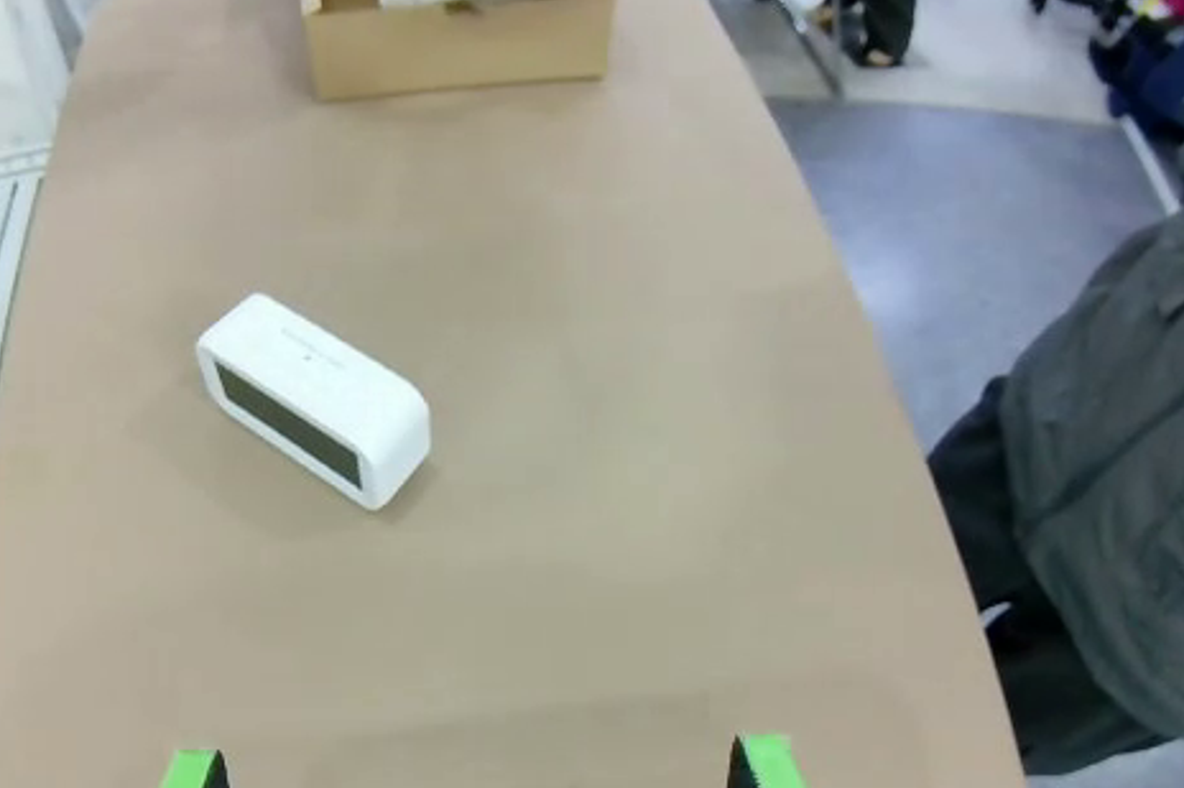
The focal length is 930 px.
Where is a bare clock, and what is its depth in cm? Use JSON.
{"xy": [315, 401], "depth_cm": 48.2}
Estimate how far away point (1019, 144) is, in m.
2.078
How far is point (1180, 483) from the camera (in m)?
0.510
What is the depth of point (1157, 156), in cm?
209.9
